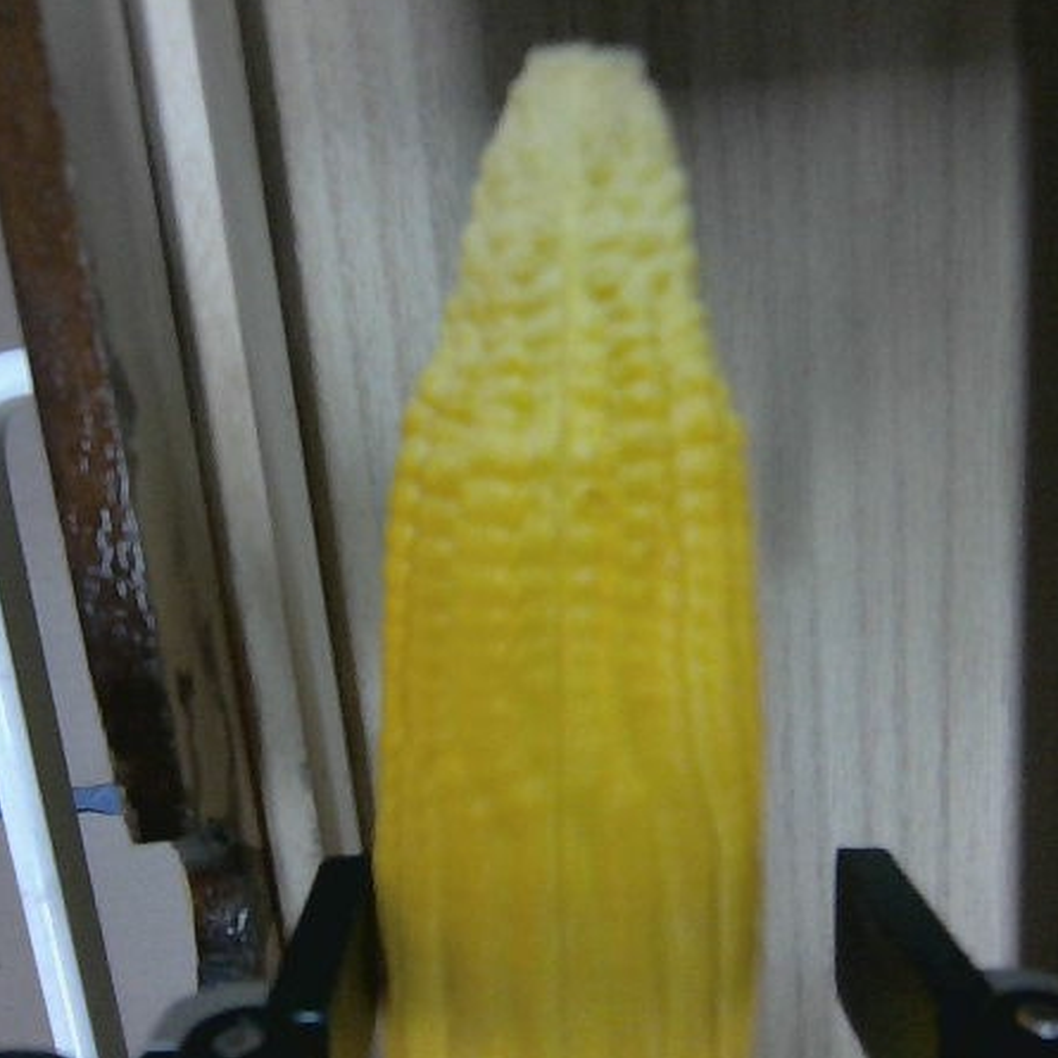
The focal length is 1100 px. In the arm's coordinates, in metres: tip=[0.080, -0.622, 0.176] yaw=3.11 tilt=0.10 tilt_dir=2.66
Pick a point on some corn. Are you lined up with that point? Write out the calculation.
Corn: pixel (569, 790)
Spot straight below the gripper: (600, 903)
Error right in the image ≈ -0.006 m
Error up in the image ≈ 0.021 m
Image right, in the arm's axes = (cos(yaw), sin(yaw)) = (cos(3.11), sin(3.11)) = (-1.000, 0.032)
Image up, in the arm's axes = (-sin(yaw), cos(yaw)) = (-0.032, -1.000)
Move = error right × image right + error up × image up = -0.006 × (-1.000, 0.032) + 0.021 × (-0.032, -1.000) = (0.005, -0.021) m
New position = tip + move = (0.080, -0.622) + (0.005, -0.021) = (0.085, -0.643) m
Length of the move = √(0.005² + (-0.021)²) = 0.022 m
Lined up (within 0.02 m)? 0.022 ≥ 0.02, so no
